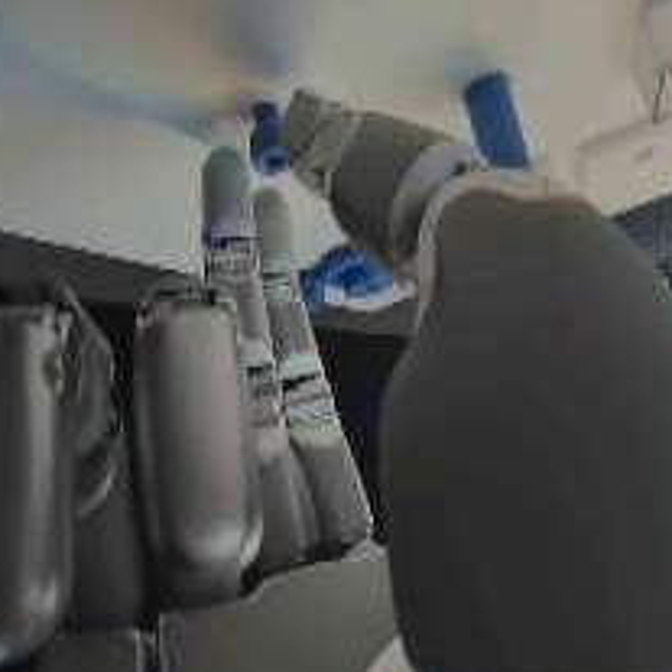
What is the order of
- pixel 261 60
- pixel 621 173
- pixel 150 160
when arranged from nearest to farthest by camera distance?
pixel 261 60
pixel 150 160
pixel 621 173

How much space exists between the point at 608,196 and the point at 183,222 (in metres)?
0.282

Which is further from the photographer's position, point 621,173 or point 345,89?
point 621,173

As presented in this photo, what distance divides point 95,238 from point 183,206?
0.056 metres

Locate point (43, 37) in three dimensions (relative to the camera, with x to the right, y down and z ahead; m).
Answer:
(-0.076, -0.058, 0.088)

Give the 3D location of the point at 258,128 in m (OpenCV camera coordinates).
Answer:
(-0.024, -0.050, 0.126)

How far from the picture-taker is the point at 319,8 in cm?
10.3

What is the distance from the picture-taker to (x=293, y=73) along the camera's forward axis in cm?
12.3

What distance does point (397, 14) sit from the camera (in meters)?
0.110

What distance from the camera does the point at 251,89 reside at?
12.5 centimetres

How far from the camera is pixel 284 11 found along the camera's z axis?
0.333 ft

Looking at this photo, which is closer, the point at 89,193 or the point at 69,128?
the point at 69,128

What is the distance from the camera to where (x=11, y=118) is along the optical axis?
0.110 meters

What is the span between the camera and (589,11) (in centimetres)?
11.5

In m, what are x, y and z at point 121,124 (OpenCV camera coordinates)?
(-0.071, -0.054, 0.128)

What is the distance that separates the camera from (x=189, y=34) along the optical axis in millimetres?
101

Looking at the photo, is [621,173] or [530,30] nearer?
[530,30]

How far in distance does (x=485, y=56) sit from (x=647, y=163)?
0.558ft

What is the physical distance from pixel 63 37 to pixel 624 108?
9.09 inches

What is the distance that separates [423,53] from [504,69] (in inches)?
1.43

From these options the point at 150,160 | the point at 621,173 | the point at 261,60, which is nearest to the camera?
the point at 261,60

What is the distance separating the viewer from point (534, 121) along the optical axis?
177 mm
